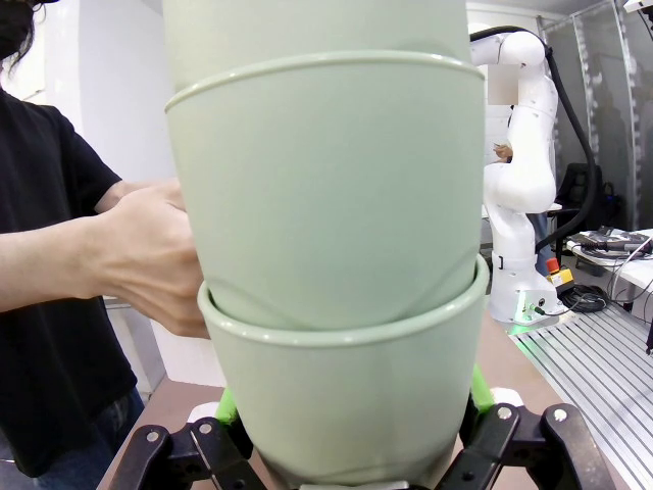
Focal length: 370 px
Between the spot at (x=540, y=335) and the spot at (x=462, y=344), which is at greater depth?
the spot at (x=540, y=335)
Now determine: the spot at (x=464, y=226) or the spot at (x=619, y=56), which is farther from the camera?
the spot at (x=619, y=56)
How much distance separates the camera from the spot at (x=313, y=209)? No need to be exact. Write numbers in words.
six centimetres
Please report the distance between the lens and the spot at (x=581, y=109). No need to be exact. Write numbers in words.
three hundred six centimetres
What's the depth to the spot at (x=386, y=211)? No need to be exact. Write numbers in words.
seven centimetres
